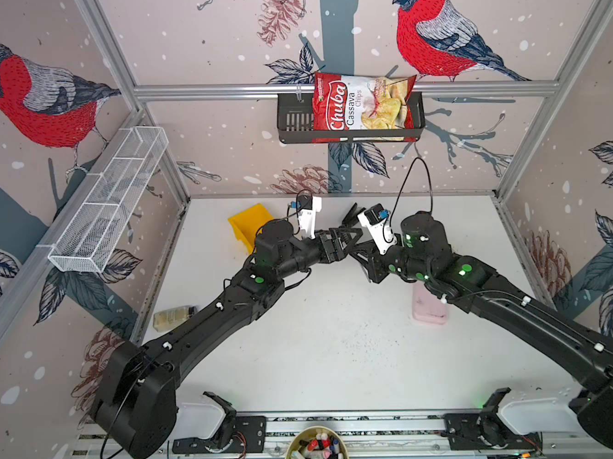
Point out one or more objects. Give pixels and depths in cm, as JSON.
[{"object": "red cassava chips bag", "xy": [346, 107], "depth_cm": 89.7}]
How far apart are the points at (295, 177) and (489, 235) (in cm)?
70.2
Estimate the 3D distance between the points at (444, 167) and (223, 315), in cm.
96.8
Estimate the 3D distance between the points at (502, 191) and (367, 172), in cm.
50.9
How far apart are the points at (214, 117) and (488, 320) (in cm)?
92.2
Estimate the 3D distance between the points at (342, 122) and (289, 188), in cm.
42.8
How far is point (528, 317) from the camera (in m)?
0.47
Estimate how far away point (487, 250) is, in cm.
107.7
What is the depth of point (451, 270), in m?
0.55
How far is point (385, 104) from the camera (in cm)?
88.3
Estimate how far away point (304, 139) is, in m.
0.94
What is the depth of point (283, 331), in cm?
91.4
